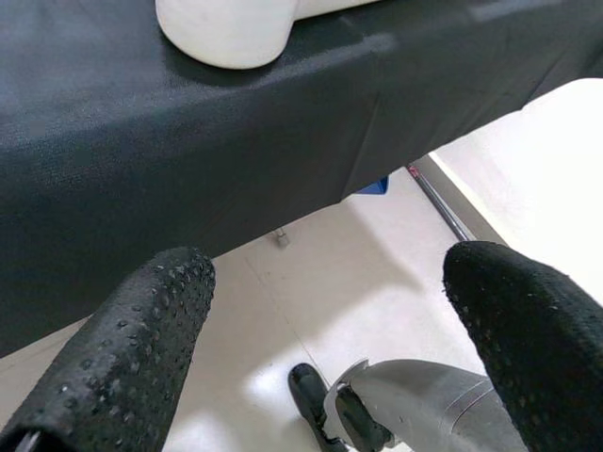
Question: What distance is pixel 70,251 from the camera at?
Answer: 18.4 centimetres.

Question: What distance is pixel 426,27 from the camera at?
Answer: 23.4 centimetres.

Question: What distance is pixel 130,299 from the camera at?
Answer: 7.0 centimetres.

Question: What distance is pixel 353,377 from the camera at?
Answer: 47.0 centimetres.

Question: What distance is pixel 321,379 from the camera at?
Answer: 77.6 centimetres.

